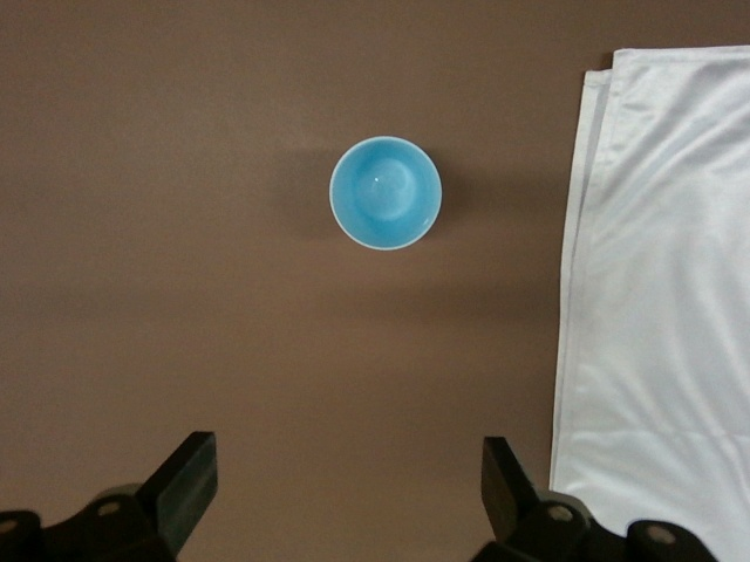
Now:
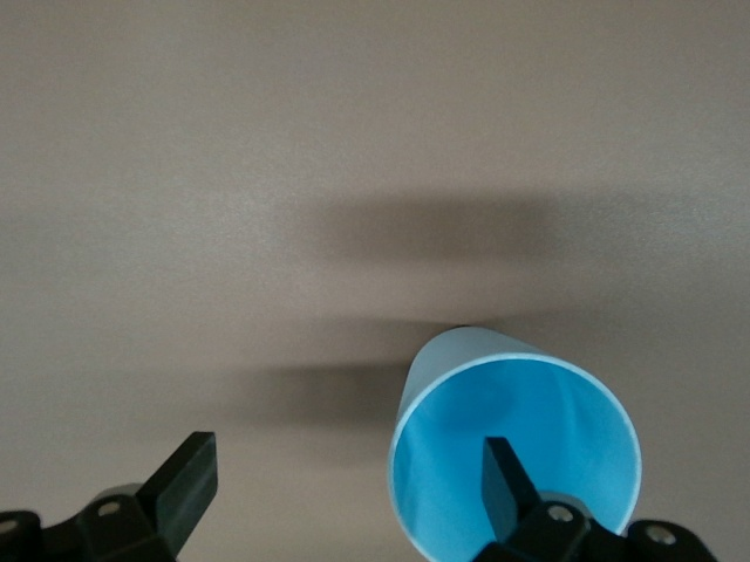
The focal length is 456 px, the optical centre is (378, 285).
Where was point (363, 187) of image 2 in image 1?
[329, 72]
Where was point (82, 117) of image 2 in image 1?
[169, 25]
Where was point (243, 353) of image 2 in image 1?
[260, 169]
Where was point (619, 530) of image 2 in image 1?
on the gripper
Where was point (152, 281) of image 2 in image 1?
[209, 125]
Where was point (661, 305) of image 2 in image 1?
[497, 147]
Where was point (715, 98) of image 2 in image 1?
[528, 25]
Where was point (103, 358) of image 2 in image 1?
[180, 171]
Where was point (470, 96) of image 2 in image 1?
[390, 19]
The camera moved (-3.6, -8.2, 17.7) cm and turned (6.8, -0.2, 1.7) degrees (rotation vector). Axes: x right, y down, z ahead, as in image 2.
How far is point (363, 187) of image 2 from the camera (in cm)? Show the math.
Same point in image 1: (329, 72)
Lens distortion: small
With the camera's turn undone = (329, 72) rotated by (-6.8, 0.2, -1.7) degrees = (328, 136)
Parallax in y = 136 - 187 = -51 px
Pixels from centre = 136 - 285 = -149 px
Depth = (focal length * move down - pixels from centre * move ahead) / parallax = (456 * (-8.2) - (-149) * 17.7) / (-51) = (-3739.2 - (-2637.3)) / (-51) = -1101.9 / (-51) = 21.6 cm
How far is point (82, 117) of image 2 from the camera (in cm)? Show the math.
Same point in image 1: (169, 25)
Lens distortion: small
With the camera's turn undone = (169, 25) rotated by (-6.8, 0.2, -1.7) degrees = (176, 99)
Parallax in x = 176 - 82 = 94 px
Pixels from centre = 176 - 378 = -202 px
Depth = (focal length * move right - pixels from centre * move ahead) / parallax = (456 * (-3.6) - (-202) * 17.7) / 94 = (-1641.6 - (-3575.4)) / 94 = 1933.8 / 94 = 20.6 cm
